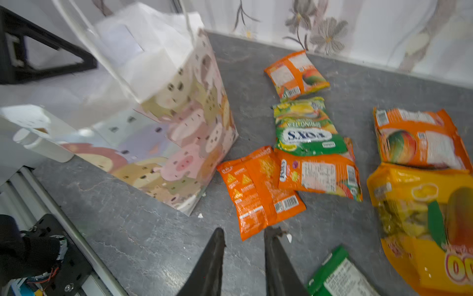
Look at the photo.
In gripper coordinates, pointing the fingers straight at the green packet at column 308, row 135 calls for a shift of 13.9 cm right and 5.6 cm down.
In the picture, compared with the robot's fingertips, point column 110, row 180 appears higher.
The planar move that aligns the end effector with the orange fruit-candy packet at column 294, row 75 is 14.4 cm right and 3.5 cm up.
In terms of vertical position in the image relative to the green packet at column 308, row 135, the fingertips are further down.
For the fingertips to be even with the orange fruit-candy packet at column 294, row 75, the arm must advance 41.1 cm.
